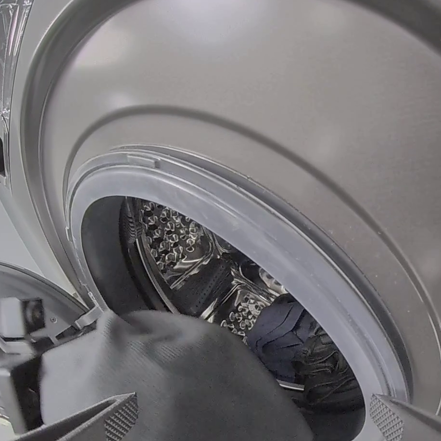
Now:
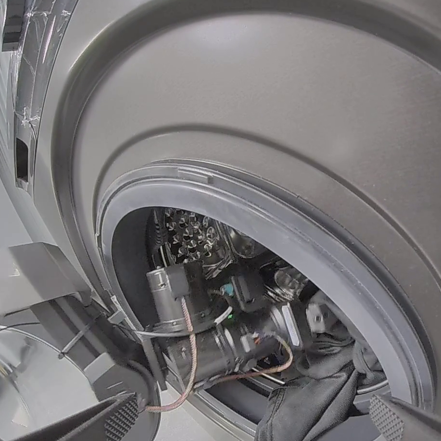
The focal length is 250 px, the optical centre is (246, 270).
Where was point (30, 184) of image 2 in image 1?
[8, 179]
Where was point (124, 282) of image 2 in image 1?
[98, 277]
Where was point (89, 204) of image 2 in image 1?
[60, 194]
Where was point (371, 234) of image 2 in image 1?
[337, 224]
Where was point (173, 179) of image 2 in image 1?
[133, 165]
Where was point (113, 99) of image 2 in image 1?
[76, 83]
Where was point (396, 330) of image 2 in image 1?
[368, 330]
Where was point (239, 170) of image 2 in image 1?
[197, 154]
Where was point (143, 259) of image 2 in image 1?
[118, 254]
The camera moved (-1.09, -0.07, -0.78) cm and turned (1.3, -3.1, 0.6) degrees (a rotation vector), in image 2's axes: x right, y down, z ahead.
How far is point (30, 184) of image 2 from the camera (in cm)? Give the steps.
In image 1: (8, 179)
Lens distortion: too large to triangulate
Depth: about 26.6 cm
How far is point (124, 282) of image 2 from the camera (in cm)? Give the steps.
In image 1: (98, 277)
Lens distortion: too large to triangulate
Depth: about 26.2 cm
